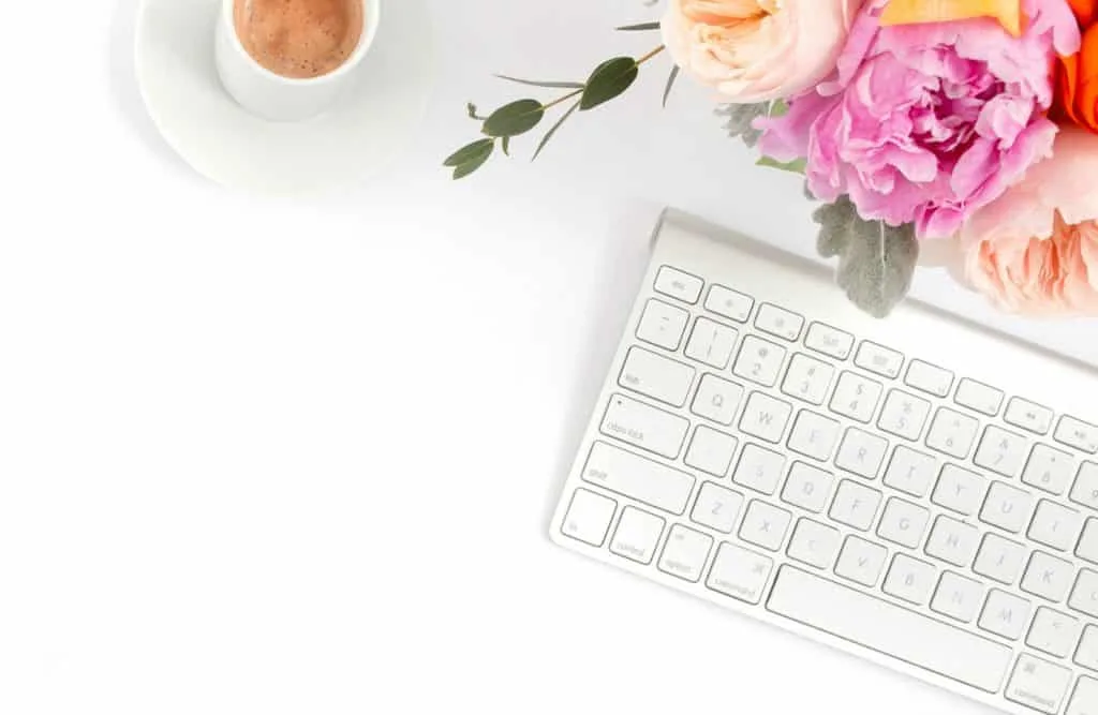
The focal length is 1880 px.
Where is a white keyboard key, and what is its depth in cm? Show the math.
Pixel: (889, 628)
Opposite edges: (775, 586), (1006, 672)
Apparent span = sqrt((1006 - 775)^2 + (672 - 586)^2) = 246 px
Physical span ≈ 9.2 cm
Depth = focal length * physical span / apparent span = 1880 * 9.2 / 246 = 70.3 cm
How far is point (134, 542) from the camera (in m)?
0.694
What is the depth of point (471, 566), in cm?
70.4
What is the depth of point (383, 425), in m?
0.702
